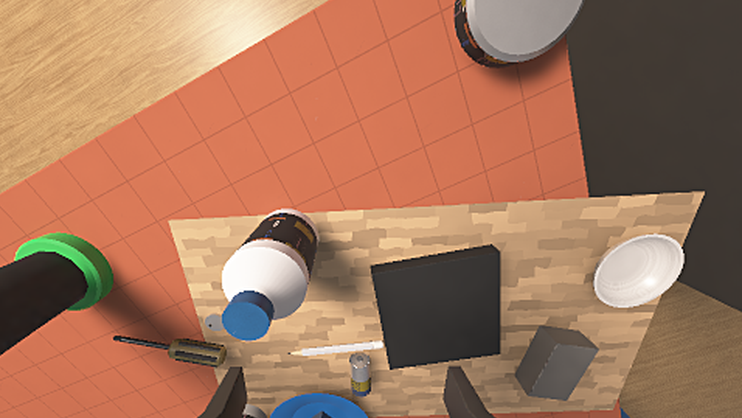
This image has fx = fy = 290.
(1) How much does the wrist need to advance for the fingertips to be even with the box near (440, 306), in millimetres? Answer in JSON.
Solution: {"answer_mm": 168}
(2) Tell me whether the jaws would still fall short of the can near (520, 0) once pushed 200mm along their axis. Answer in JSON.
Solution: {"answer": false}
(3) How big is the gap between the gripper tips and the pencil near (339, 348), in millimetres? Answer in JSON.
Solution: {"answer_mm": 234}
